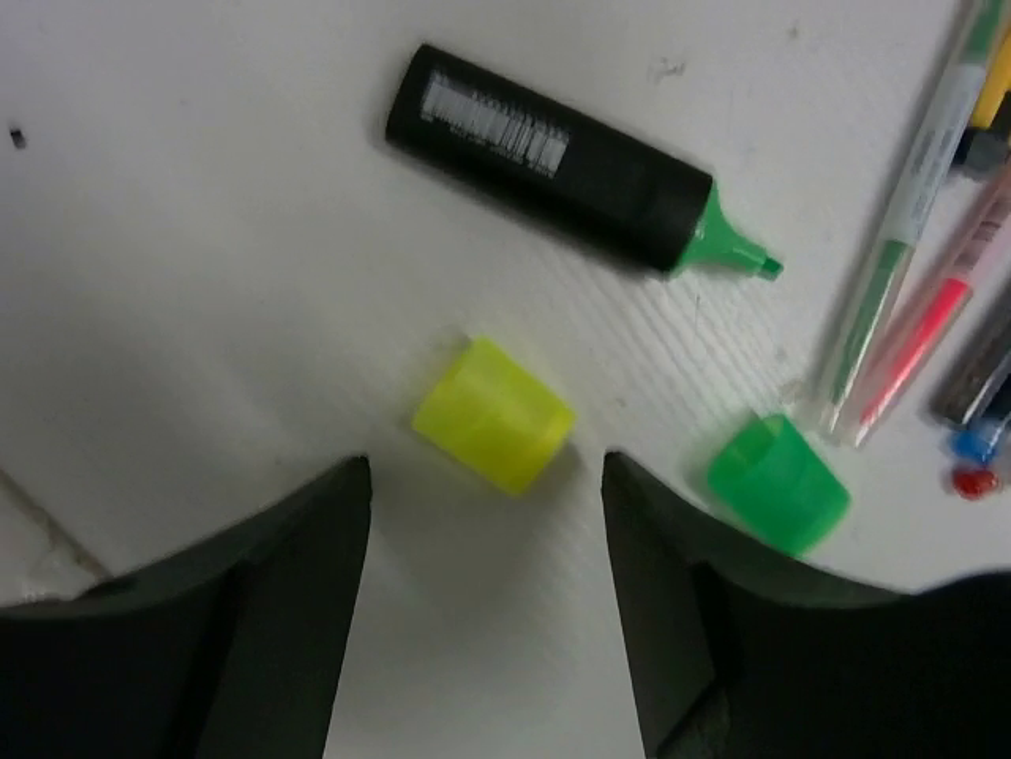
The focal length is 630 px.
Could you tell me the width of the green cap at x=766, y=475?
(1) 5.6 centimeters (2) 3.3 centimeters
2
